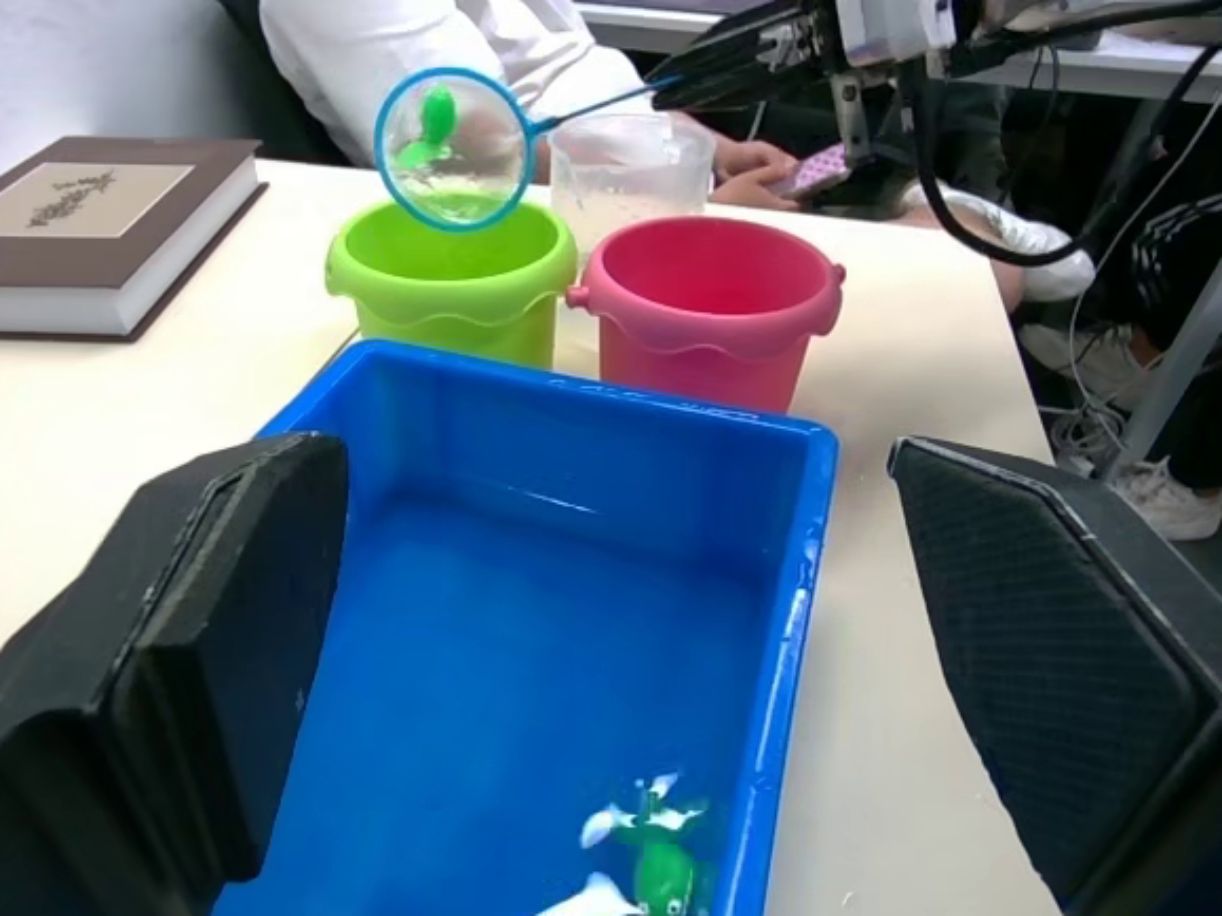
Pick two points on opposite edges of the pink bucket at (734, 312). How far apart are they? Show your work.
Physical span ≈ 10.6 cm
Opposite edges: (580, 284), (829, 330)
Apparent span = sqrt((829 - 580)^2 + (330 - 284)^2) = 253 px
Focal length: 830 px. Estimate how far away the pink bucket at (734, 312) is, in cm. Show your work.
Depth = focal length * physical span / apparent span = 830 * 10.6 / 253 = 34.8 cm
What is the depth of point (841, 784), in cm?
26.1
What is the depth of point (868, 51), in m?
0.30
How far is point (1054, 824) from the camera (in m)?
0.07
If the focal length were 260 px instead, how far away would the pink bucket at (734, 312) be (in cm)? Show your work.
Depth = focal length * physical span / apparent span = 260 * 10.6 / 253 = 10.9 cm
